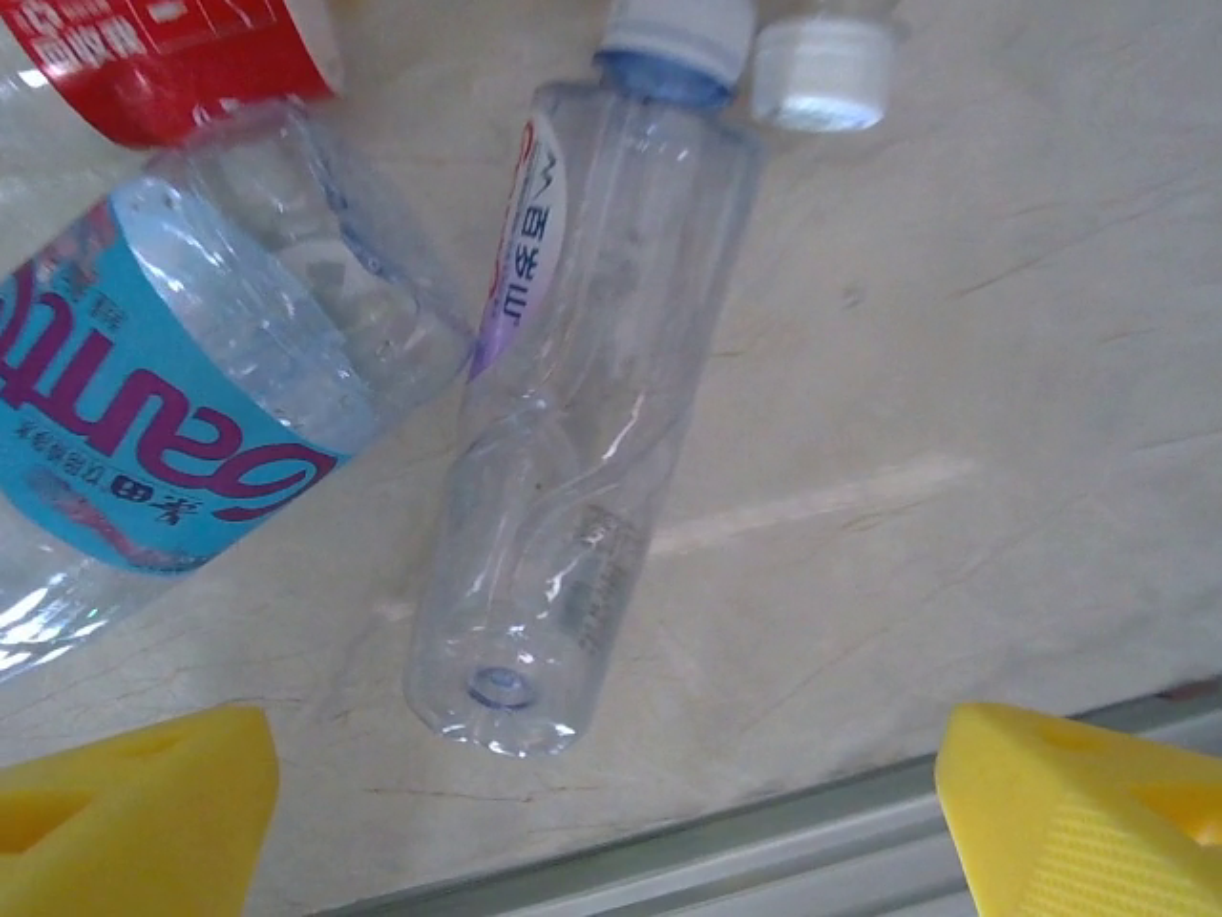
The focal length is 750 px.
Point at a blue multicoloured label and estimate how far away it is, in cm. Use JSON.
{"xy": [138, 453], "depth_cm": 13.7}
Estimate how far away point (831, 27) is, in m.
0.16
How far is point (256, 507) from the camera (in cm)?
15.5
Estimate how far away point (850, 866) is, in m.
0.27
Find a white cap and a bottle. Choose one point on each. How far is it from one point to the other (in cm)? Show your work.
White cap: pixel (825, 67), depth ≈ 15.8 cm
Bottle: pixel (634, 191), depth ≈ 15.9 cm
Offset in the image plane ≈ 4.8 cm
Depth offset = 15.9 - 15.8 = 0.1 cm
Total distance = √(offset in the image plane² + depth offset²) = √(4.8² + 0.1²) = 4.8 cm
